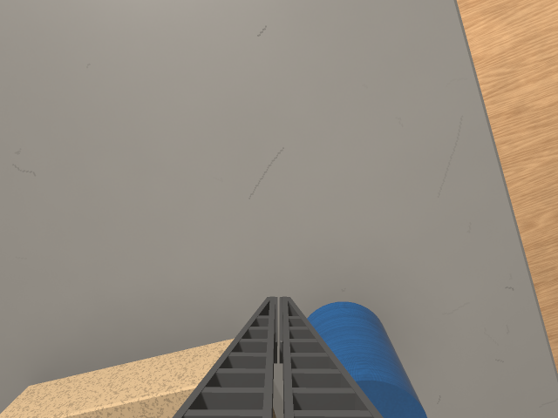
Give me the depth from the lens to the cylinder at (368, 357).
About 14 cm.

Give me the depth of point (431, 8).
About 16 cm.

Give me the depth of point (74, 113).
About 17 cm.

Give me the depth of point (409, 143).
About 17 cm.

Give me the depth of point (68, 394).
About 18 cm.

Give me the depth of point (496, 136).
About 86 cm.

